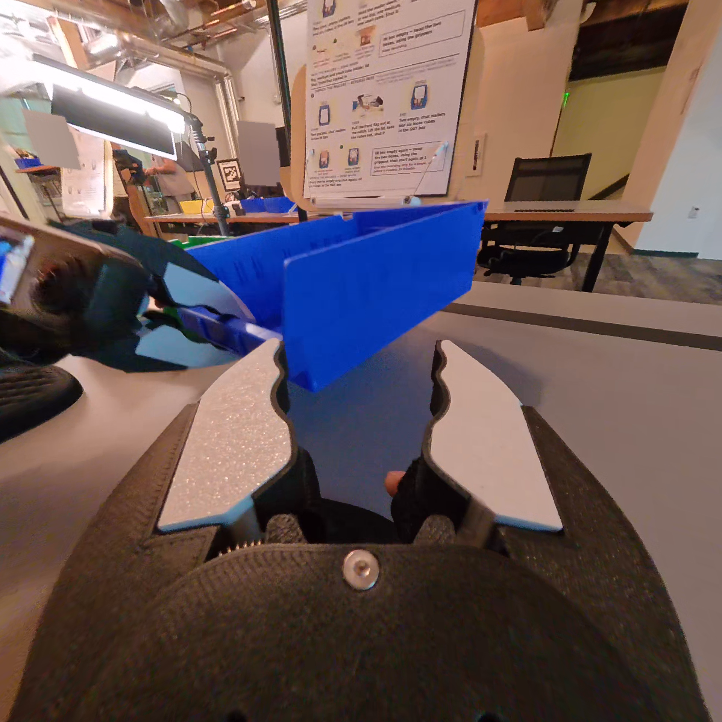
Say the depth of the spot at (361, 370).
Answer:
Roughly 35 cm from the viewpoint.
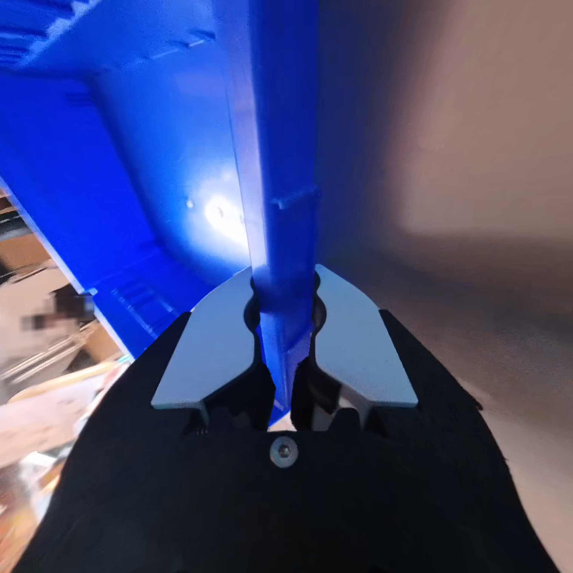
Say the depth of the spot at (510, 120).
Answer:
Roughly 7 cm from the viewpoint.
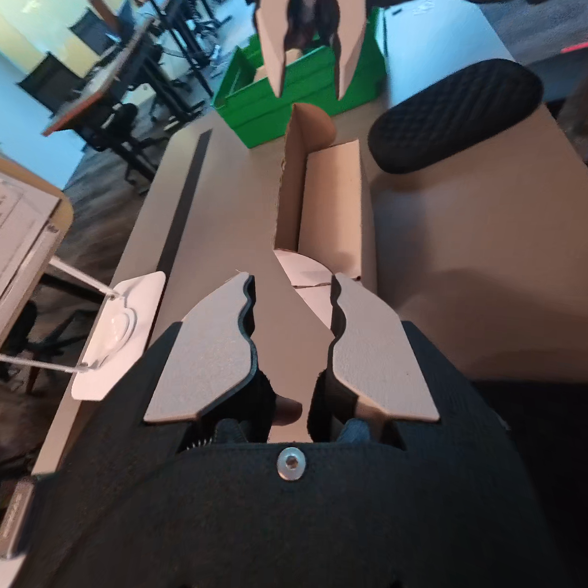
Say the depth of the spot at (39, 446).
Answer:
Roughly 154 cm from the viewpoint.
